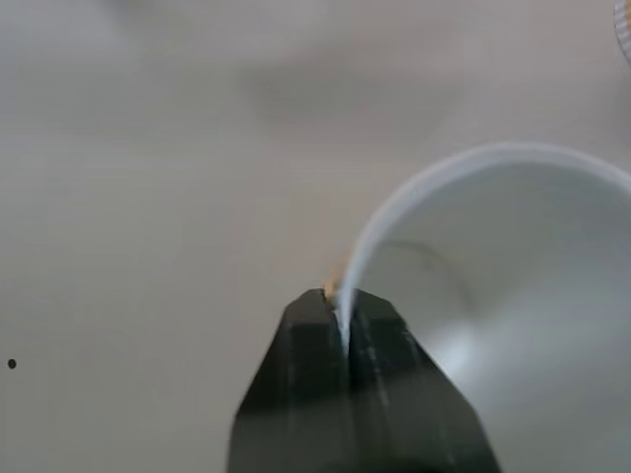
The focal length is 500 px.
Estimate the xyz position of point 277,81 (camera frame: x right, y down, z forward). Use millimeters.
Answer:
(-13, -52, 171)

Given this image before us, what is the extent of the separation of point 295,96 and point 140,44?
0.173 feet

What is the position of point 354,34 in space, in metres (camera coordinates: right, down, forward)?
(0.013, -0.071, 0.179)

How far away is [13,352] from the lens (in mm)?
144

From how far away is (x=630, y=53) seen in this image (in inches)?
7.97

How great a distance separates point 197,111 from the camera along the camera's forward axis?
0.16 m

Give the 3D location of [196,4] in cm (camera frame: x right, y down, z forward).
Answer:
(-3.9, -7.7, 16.6)

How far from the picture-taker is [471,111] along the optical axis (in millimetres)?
187

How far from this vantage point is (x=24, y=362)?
14.4 cm

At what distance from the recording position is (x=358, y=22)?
18.0 cm

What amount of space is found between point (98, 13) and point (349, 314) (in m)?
0.14

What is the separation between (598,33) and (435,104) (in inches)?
3.10

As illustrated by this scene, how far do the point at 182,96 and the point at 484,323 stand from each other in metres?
0.12

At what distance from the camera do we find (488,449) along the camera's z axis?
0.210 feet

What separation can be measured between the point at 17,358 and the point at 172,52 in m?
0.11

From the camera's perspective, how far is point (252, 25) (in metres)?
0.17

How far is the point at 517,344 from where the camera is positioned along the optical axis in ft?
0.46

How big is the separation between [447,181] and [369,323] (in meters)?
0.03
